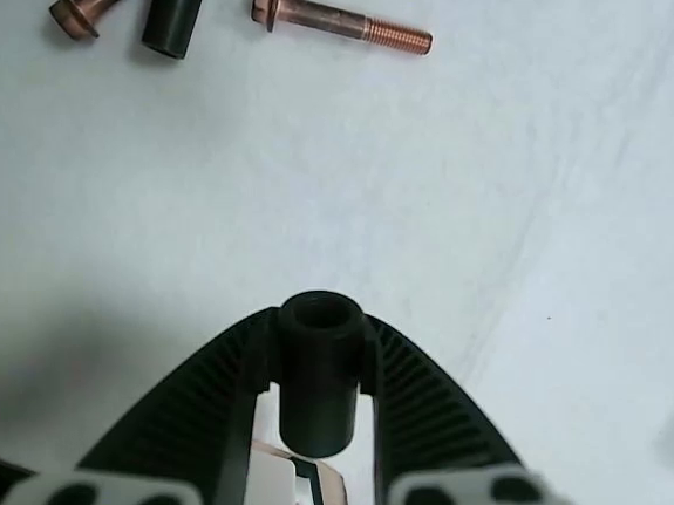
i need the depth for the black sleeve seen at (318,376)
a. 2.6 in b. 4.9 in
b. 4.9 in

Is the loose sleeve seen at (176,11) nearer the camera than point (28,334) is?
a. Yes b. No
a. Yes

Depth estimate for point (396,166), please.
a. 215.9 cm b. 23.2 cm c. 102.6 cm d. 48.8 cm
b. 23.2 cm

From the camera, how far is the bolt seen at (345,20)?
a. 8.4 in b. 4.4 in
a. 8.4 in

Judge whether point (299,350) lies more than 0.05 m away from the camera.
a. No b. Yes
b. Yes

